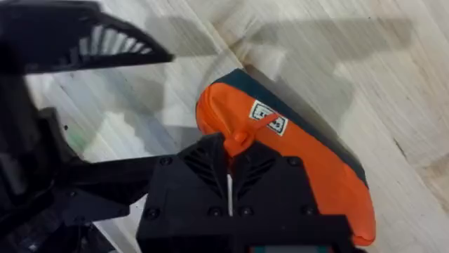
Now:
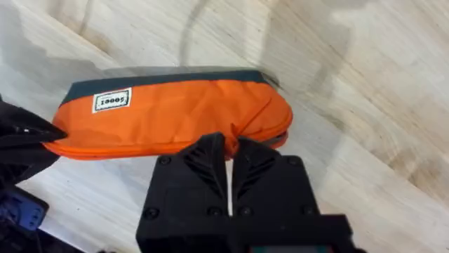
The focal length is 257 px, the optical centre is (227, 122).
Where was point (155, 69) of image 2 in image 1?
[289, 104]
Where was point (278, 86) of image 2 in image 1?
[402, 154]
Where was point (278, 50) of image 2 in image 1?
[418, 123]
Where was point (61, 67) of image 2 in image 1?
[197, 75]
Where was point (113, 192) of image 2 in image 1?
hidden
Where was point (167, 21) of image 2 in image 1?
[322, 66]
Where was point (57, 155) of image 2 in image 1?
hidden
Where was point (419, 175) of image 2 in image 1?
out of view
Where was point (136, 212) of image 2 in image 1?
hidden
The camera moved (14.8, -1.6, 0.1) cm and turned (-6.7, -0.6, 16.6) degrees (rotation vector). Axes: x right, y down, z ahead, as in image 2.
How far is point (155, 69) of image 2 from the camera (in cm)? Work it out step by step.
In image 1: (289, 104)
Lens distortion: small
Corrected for the turn = (289, 104) rotated by (6.7, 0.6, -16.6) degrees = (281, 56)
Shift in x = 281 - 155 = 126 px
Pixels from centre = 281 - 227 = 54 px
Depth = (focal length * move right - pixels from centre * move ahead) / shift = (257 * 14.8 - 54 * 0.1) / 126 = (3803.6 - 5.4) / 126 = 3798.2 / 126 = 30.1 cm
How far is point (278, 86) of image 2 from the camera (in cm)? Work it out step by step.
In image 1: (402, 154)
Lens distortion: small
Corrected for the turn = (402, 154) rotated by (6.7, 0.6, -16.6) degrees = (404, 72)
Shift in x = 404 - 278 = 126 px
Pixels from centre = 404 - 227 = 177 px
Depth = (focal length * move right - pixels from centre * move ahead) / shift = (257 * 14.8 - 177 * 0.1) / 126 = (3803.6 - 17.7) / 126 = 3785.9 / 126 = 30.0 cm
